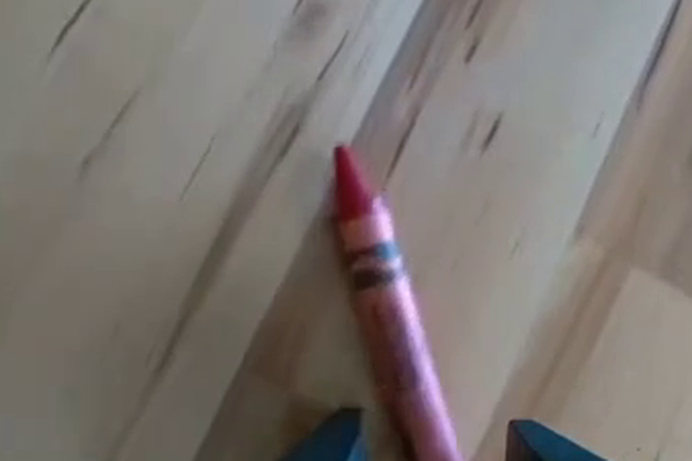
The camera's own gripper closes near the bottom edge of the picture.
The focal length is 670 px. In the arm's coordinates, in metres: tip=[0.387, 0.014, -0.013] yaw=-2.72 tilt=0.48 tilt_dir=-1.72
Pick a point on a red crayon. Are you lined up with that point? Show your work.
Red crayon: pixel (381, 285)
Going straight down, the gripper lands at: (451, 443)
Error right in the image ≈ -0.013 m
Error up in the image ≈ 0.025 m
Image right, in the arm's axes = (cos(yaw), sin(yaw)) = (cos(-2.72), sin(-2.72)) = (-0.912, -0.409)
Image up, in the arm's axes = (-sin(yaw), cos(yaw)) = (0.409, -0.912)
Move = error right * image right + error up * image up = -0.013 * (-0.912, -0.409) + 0.025 * (0.409, -0.912) = (0.022, -0.017) m
New position = tip + move = (0.387, 0.014) + (0.022, -0.017) = (0.409, -0.003) m
Distance to move = sqrt(0.022^2 + (-0.017)^2) = 0.028 m
Lined up (within 0.02 m)? 0.028 >= 0.02, so no
